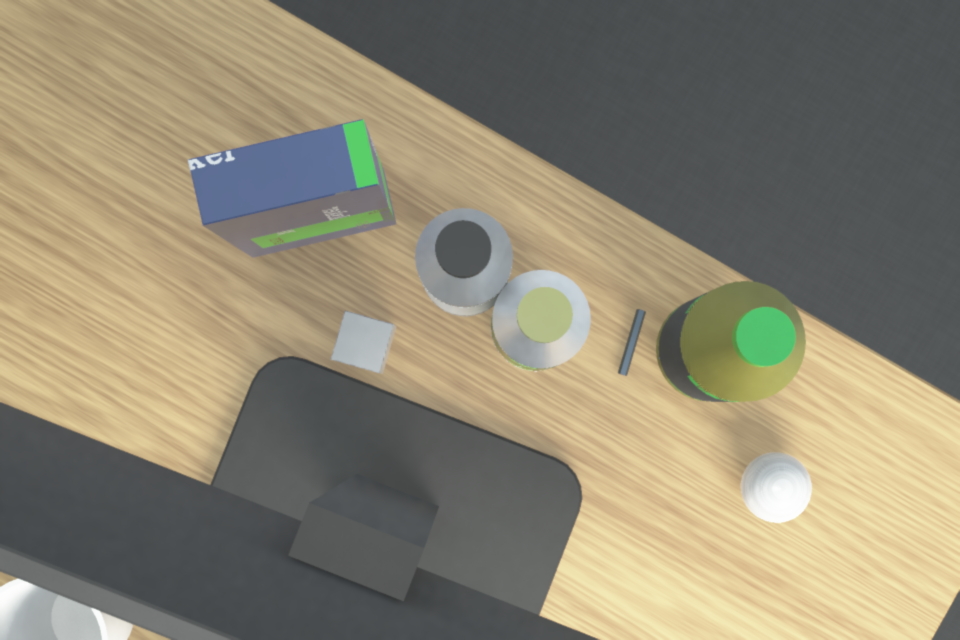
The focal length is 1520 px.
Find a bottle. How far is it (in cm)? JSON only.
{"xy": [540, 320], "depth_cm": 82.0}
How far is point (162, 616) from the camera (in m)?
0.473
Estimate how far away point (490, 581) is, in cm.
94.3
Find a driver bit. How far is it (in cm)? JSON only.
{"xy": [631, 342], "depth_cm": 95.6}
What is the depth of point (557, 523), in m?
0.945
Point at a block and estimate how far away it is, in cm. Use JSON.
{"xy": [363, 342], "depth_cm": 93.0}
